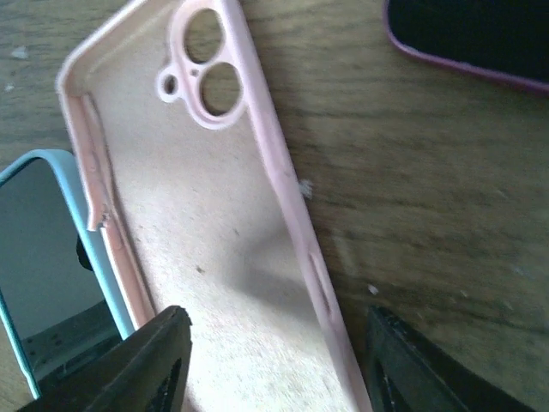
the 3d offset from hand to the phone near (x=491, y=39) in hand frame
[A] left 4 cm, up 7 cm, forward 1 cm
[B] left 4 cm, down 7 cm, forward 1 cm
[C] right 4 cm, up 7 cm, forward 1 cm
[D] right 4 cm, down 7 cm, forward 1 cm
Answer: [C]
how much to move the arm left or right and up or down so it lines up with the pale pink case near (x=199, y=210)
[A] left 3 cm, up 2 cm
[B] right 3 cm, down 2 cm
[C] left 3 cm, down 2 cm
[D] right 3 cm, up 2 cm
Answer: [A]
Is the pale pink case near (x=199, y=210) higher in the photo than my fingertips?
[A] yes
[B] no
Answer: [A]
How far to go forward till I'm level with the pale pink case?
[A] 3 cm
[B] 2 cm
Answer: [A]
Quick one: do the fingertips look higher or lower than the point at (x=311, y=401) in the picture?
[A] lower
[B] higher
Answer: [B]
